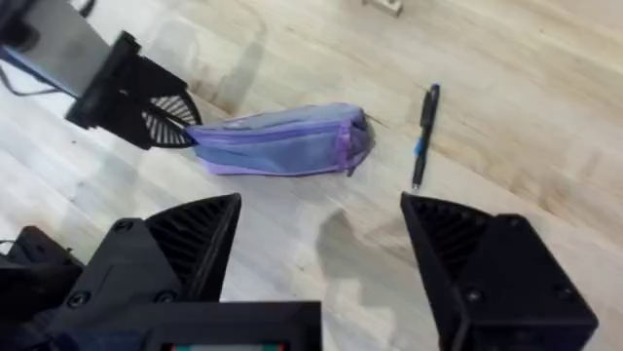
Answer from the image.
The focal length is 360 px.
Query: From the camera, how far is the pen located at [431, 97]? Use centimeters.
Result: Roughly 44.0 cm.
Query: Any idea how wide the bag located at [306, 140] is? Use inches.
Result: Roughly 2.9 in.
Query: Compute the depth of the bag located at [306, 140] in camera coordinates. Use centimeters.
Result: Roughly 38.5 cm.
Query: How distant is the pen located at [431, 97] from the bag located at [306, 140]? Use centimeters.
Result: Roughly 17.3 cm.
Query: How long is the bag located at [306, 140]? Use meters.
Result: Roughly 0.203 m.
